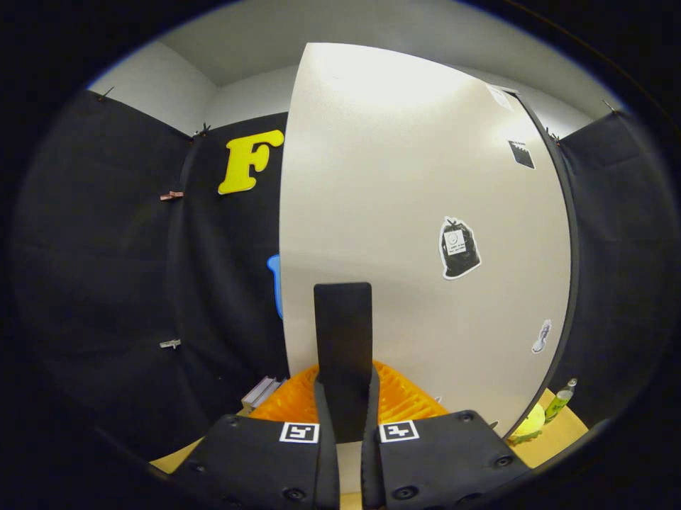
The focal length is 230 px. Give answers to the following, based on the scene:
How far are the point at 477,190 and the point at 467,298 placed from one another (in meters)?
0.116

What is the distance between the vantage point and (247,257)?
0.733 metres

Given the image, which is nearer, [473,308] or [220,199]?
[473,308]

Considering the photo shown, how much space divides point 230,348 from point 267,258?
0.373 metres

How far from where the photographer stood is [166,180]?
0.686m

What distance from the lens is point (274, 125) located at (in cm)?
79.9

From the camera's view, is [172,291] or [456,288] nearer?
[456,288]

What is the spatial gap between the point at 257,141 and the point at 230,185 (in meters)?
0.238

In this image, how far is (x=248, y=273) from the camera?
2.379 ft

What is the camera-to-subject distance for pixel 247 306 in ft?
2.229

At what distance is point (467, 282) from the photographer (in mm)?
182

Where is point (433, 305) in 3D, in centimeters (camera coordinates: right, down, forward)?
(7.8, 4.9, 18.1)

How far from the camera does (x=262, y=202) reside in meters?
0.760

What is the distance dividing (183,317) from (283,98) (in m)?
1.149

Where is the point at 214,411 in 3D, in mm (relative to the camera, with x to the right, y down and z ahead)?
(-484, 662, 578)

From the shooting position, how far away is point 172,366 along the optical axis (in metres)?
0.586

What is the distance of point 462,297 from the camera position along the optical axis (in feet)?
0.595

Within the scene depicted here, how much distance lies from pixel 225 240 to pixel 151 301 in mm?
377

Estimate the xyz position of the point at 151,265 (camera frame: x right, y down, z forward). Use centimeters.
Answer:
(-66.3, 3.1, 61.5)

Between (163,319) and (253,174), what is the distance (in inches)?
27.33
